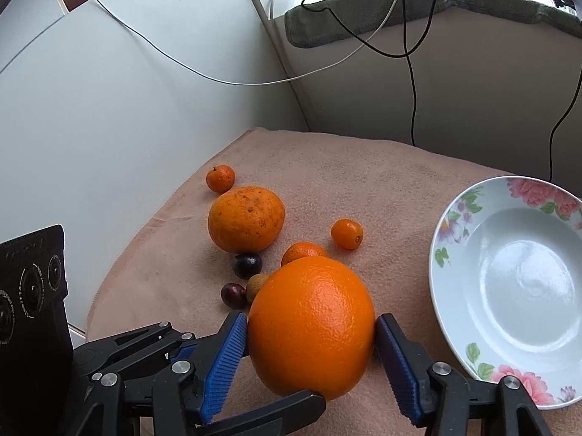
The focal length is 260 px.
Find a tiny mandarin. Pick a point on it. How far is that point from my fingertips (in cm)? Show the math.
Where the fingertips would meet: at (310, 322), depth ~ 12.9 cm
Tiny mandarin: at (347, 231), depth ~ 20.6 cm
Ahead = object depth - fingertip depth = 20.6 - 12.9 = 7.7 cm
Right of the fingertips ~ 3.0 cm
Down from the fingertips ~ -5.2 cm
Straight-line distance = sqrt(ahead**2 + right**2 + down**2) = sqrt(7.7**2 + 3.0**2 + (-5.2)**2) = 9.8 cm
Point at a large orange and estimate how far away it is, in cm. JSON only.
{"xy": [310, 335], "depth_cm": 9.7}
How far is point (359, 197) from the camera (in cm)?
24.6
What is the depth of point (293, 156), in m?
0.331
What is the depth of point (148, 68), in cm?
25.5
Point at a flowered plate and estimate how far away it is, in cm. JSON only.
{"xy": [529, 287], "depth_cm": 13.7}
